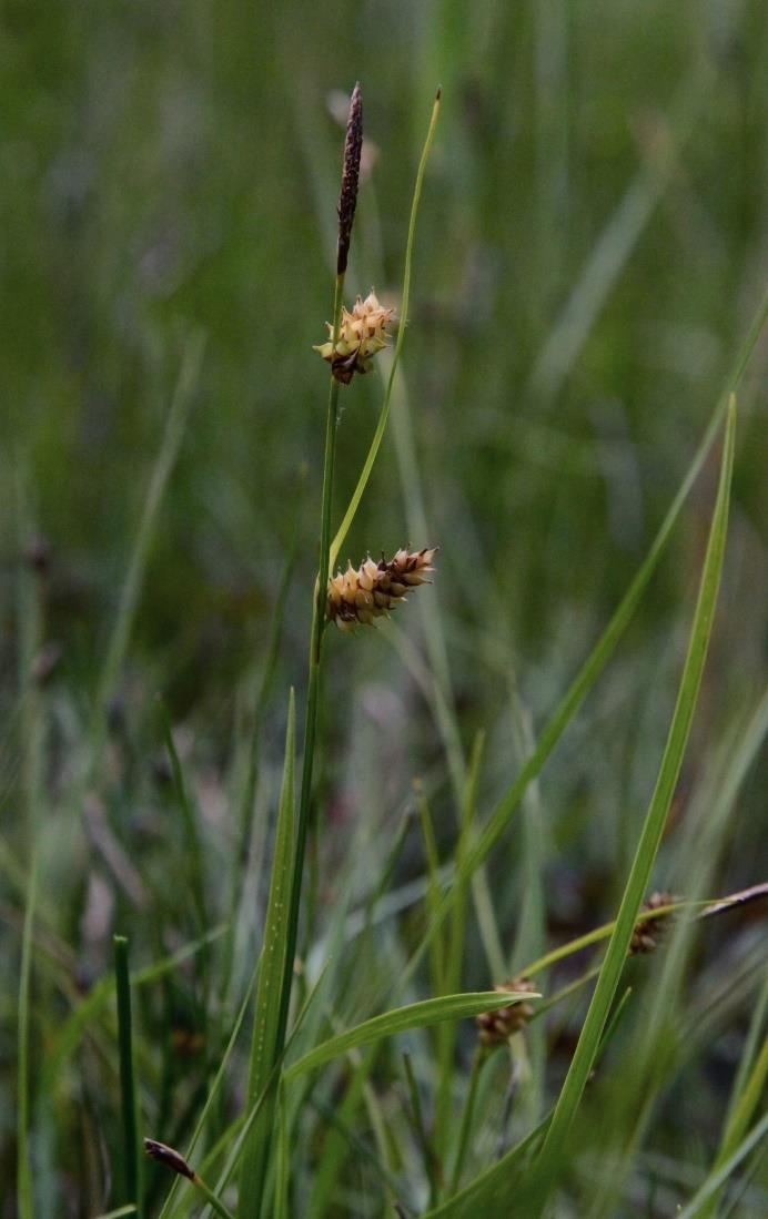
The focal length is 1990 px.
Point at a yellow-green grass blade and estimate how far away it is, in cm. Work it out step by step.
Pixel: (646, 836)
Edge pixels: (536, 1208), (731, 397)
Apparent size = sqrt((731 - 536)^2 + (1208 - 397)^2) = 834 px
Real size ≈ 8.8 cm
Depth = focal length * real size / apparent size = 1990 * 8.8 / 834 = 21.0 cm
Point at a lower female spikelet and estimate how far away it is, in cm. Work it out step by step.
Pixel: (375, 587)
Edge pixels: (326, 615), (436, 549)
Apparent size = sqrt((436 - 326)^2 + (615 - 549)^2) = 128 px
Real size ≈ 1.3 cm
Depth = focal length * real size / apparent size = 1990 * 1.3 / 128 = 20.2 cm
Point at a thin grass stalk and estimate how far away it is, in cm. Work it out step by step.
Pixel: (324, 559)
Edge pixels: (273, 1057), (354, 91)
Apparent size = sqrt((354 - 273)^2 + (1057 - 91)^2) = 969 px
Real size ≈ 9.5 cm
Depth = focal length * real size / apparent size = 1990 * 9.5 / 969 = 19.5 cm
